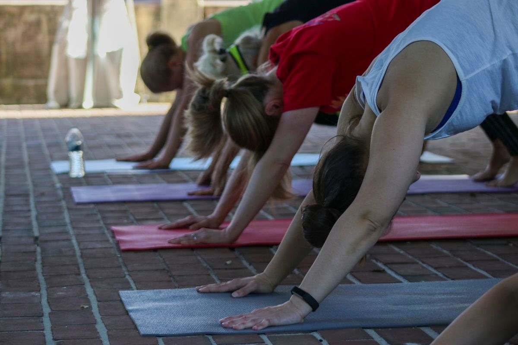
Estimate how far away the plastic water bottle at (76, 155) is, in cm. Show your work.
Edge pixels: (72, 127), (78, 177)
Real span: about 31.2 cm
Span in the image = sqrt((78 - 72)^2 + (177 - 127)^2) = 50 px
Focal length: about 1230 px
Distance = focal length * real span / span in the image = 1230 * 31.2 / 50 = 767.5 cm
